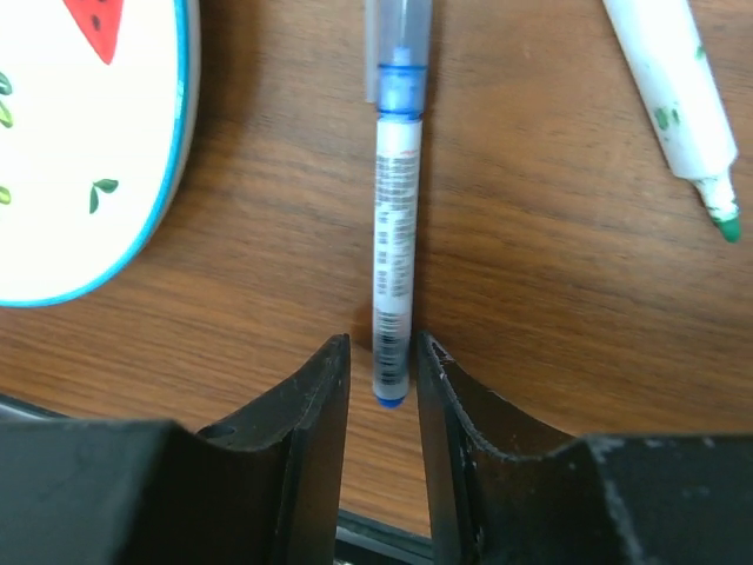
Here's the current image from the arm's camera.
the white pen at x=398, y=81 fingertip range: 3.1 in
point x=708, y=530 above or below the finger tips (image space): below
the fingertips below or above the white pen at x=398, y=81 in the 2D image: below
